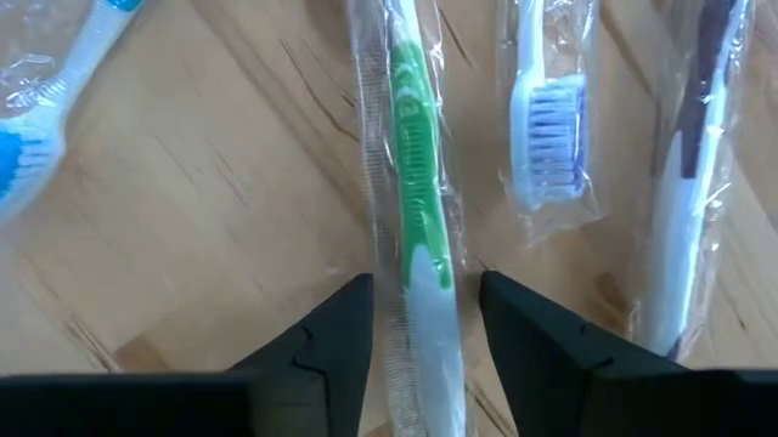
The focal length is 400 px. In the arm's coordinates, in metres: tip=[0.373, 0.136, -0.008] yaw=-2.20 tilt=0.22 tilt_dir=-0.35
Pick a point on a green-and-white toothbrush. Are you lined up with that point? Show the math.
Green-and-white toothbrush: at (416, 244)
Spot straight below the gripper: (434, 285)
Error right in the image ≈ -0.005 m
Error up in the image ≈ 0.015 m
Image right, in the arm's axes = (cos(yaw), sin(yaw)) = (cos(-2.20), sin(-2.20)) = (-0.589, -0.808)
Image up, in the arm's axes = (-sin(yaw), cos(yaw)) = (0.808, -0.589)
Move = error right × image right + error up × image up = -0.005 × (-0.589, -0.808) + 0.015 × (0.808, -0.589) = (0.015, -0.005) m
New position = tip + move = (0.373, 0.136) + (0.015, -0.005) = (0.388, 0.131) m
Length of the move = √(0.015² + (-0.005)²) = 0.016 m
Lined up (within 0.02 m)? 0.016 < 0.02, so yes
